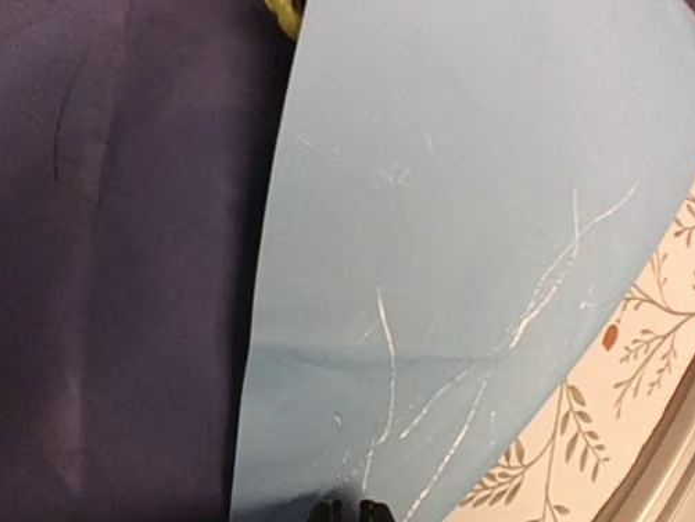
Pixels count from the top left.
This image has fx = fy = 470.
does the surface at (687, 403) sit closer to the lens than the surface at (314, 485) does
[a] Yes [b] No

[b] No

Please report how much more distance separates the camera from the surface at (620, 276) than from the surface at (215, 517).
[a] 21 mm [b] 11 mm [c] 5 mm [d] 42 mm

[d] 42 mm

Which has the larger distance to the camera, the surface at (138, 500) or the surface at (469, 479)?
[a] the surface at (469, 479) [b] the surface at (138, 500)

[a] the surface at (469, 479)

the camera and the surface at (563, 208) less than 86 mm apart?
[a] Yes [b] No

[b] No

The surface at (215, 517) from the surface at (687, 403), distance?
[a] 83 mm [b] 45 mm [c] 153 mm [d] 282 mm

[c] 153 mm

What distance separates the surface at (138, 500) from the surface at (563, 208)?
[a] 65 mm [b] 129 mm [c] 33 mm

[b] 129 mm

